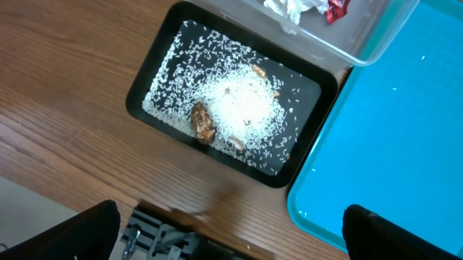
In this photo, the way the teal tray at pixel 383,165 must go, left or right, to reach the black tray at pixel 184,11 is left.
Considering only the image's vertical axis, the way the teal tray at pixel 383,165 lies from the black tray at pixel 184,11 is down.
